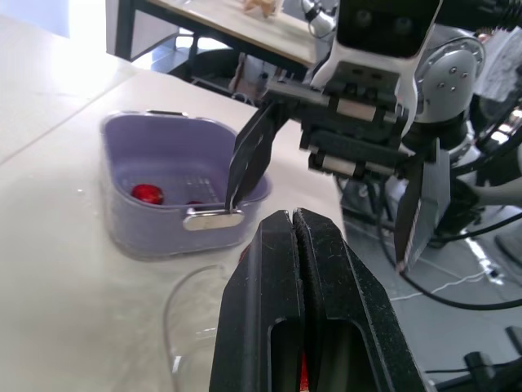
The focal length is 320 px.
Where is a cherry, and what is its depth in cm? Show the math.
Location: (147, 193)
Opposite edges: (132, 189), (162, 196)
Apparent span = √((162 - 132)² + (196 - 189)²) = 31 px
Physical span ≈ 2.9 cm
Depth = focal length · physical span / apparent span = 320 · 2.9 / 31 = 29.9 cm
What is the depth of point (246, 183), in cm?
15.1
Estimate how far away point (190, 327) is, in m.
0.249
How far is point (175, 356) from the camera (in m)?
0.230
